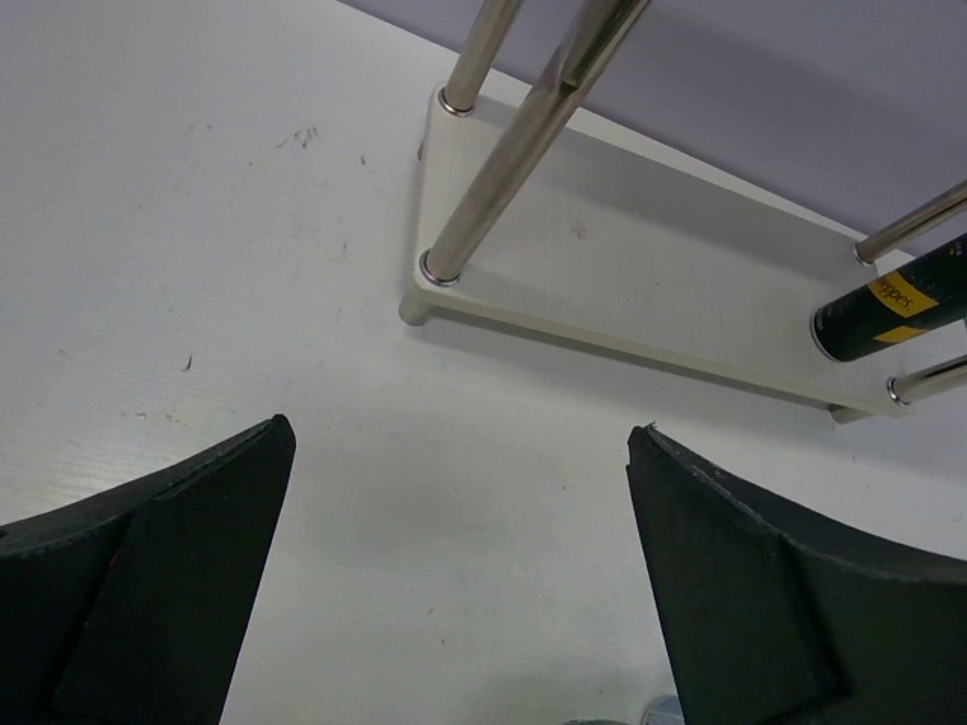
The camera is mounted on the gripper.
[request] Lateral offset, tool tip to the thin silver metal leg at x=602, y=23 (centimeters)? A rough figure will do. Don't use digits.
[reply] Five centimetres to the right
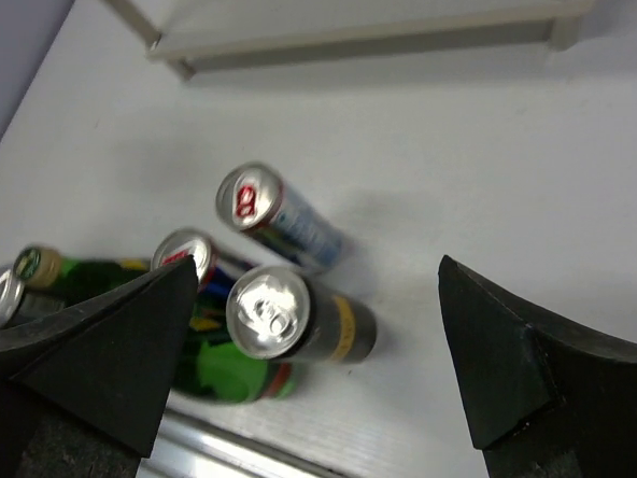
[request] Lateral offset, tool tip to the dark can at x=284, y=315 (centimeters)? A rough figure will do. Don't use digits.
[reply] Two centimetres to the left
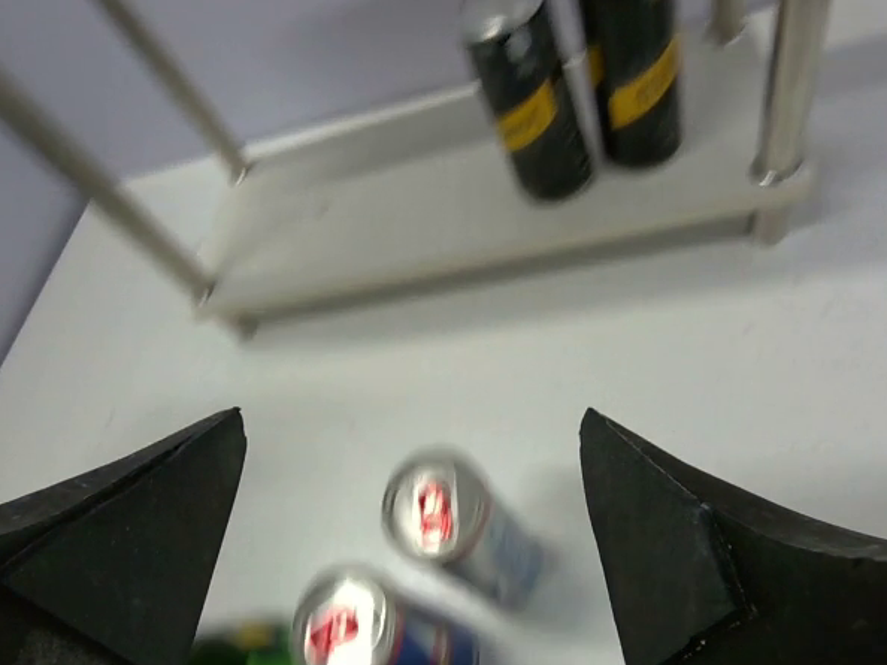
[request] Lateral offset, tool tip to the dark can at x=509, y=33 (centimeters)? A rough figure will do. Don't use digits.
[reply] Five centimetres to the right
